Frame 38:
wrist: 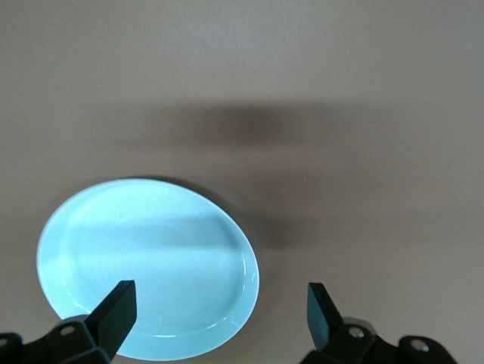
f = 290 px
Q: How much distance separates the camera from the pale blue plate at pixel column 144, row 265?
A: About 264 mm
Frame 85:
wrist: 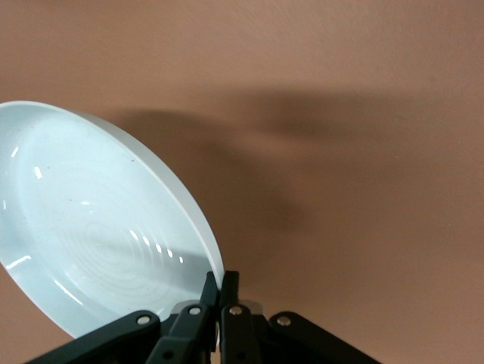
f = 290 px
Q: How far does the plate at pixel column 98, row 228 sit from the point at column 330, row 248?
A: About 199 mm
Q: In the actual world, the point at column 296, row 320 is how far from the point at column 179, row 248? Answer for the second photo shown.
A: About 74 mm
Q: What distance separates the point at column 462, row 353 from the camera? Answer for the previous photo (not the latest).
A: About 306 mm
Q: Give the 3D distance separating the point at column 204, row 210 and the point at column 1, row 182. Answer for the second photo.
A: About 153 mm
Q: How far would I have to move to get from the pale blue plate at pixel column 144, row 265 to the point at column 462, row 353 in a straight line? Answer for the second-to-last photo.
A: About 338 mm
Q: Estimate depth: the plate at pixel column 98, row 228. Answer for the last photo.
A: About 168 mm
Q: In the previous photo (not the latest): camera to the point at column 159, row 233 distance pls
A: About 253 mm
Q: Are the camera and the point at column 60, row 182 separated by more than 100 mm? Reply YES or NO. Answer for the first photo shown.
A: YES
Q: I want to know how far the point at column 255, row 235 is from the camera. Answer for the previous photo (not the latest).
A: About 258 mm
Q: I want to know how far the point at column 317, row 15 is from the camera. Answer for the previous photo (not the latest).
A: About 199 mm
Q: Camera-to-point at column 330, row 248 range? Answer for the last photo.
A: About 273 mm
